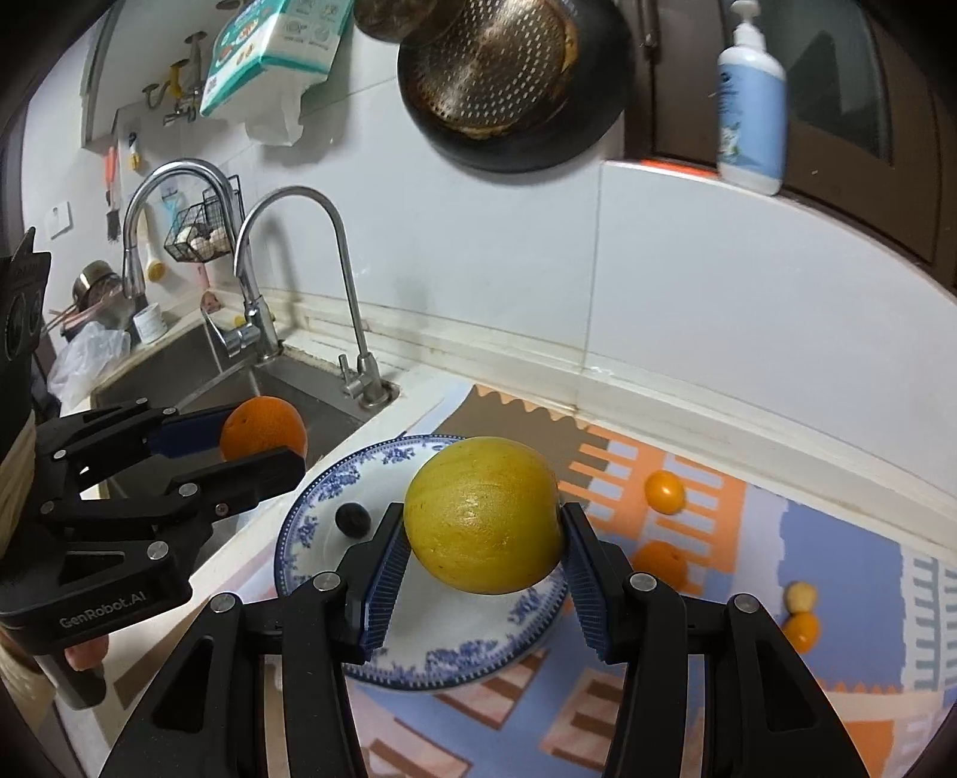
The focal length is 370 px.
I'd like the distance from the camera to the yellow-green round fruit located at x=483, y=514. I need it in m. 0.093m
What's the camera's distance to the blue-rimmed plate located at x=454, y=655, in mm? 182mm
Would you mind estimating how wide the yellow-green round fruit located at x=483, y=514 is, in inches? 1.8in
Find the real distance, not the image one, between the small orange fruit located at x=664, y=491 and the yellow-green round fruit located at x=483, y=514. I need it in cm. 22.0cm
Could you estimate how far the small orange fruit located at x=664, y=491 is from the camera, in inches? 10.2in
